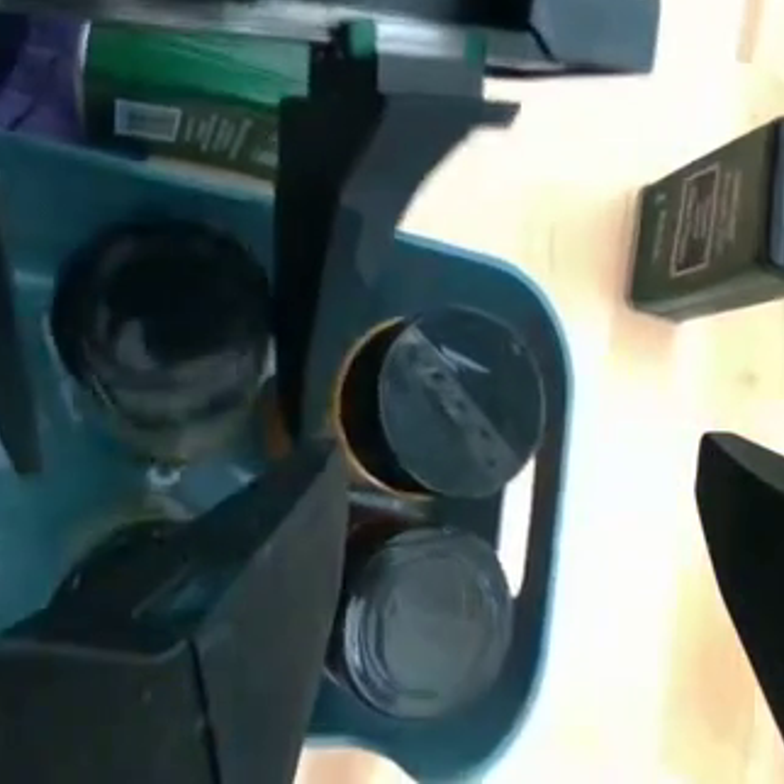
[INFO] estimated depth of the dark-lidded jar: 16.3 centimeters
[INFO] the dark-lidded jar lateral displacement: left: 6.8 centimeters
